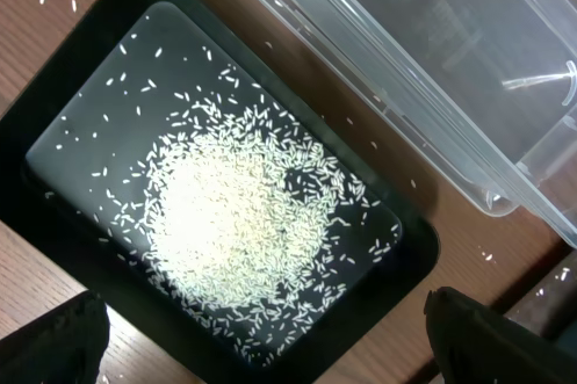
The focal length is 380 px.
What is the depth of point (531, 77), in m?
0.266
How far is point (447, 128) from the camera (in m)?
0.271
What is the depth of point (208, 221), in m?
0.279
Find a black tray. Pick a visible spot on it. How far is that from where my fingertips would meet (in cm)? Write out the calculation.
Where the fingertips would meet: pixel (260, 309), depth ≈ 9.5 cm
Black tray: pixel (4, 186), depth ≈ 25.4 cm
Forward = object depth - fingertip depth = 25.4 - 9.5 = 15.9 cm
Right of the fingertips ≈ -17.6 cm
Down from the fingertips ≈ -2.7 cm
Total distance = sqrt(forward^2 + right^2 + down^2) = sqrt(15.9^2 + (-17.6)^2 + (-2.7)^2) = 23.9 cm
